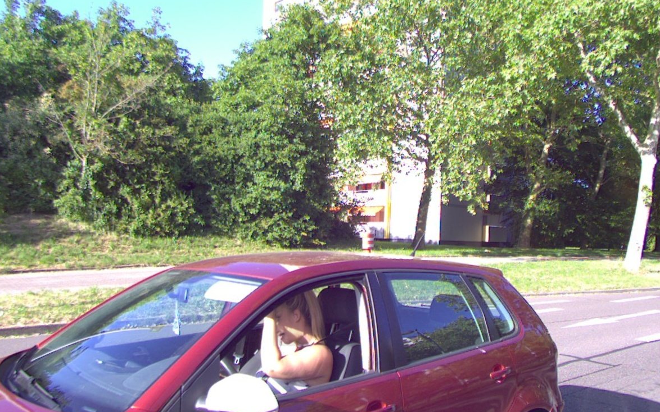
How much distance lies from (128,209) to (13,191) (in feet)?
12.2

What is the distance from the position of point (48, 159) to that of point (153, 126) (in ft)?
13.6

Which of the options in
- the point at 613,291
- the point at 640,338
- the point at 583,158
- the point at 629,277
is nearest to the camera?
the point at 640,338

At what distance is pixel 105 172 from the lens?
1991 centimetres

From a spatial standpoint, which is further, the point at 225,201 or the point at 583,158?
the point at 583,158

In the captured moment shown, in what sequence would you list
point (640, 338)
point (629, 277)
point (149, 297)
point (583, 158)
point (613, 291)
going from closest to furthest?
point (149, 297)
point (640, 338)
point (613, 291)
point (629, 277)
point (583, 158)

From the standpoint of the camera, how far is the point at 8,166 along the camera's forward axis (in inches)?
750

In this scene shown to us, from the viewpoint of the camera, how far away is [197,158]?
21.9m

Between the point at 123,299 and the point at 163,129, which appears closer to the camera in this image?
the point at 123,299

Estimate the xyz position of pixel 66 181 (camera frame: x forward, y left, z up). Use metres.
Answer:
(18.72, 8.91, 0.79)

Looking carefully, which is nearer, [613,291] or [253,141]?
[613,291]

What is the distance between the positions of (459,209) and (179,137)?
1191 inches

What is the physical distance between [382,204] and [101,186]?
3167cm

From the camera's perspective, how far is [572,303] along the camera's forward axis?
13.8 metres

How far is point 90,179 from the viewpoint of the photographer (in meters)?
19.2

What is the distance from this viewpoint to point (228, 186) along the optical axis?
22386 millimetres

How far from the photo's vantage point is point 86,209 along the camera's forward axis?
19.0 meters

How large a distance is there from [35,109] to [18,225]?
4.35 meters

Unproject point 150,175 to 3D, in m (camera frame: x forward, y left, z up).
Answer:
(21.03, 6.78, 1.10)

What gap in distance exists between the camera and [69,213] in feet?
61.8

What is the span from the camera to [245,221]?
22.1m

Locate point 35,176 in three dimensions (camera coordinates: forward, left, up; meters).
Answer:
(19.25, 10.24, 0.98)

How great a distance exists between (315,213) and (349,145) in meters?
3.65
